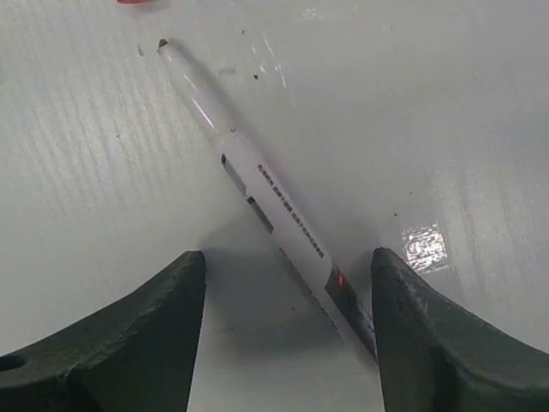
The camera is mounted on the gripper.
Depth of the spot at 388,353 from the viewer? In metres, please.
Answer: 0.118 metres
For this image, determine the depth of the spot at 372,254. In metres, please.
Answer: 0.150 metres
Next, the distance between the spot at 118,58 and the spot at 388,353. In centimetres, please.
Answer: 10.1 centimetres
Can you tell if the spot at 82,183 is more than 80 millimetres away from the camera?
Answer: Yes
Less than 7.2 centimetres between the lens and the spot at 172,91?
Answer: No
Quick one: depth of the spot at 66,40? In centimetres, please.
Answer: 13.9 centimetres
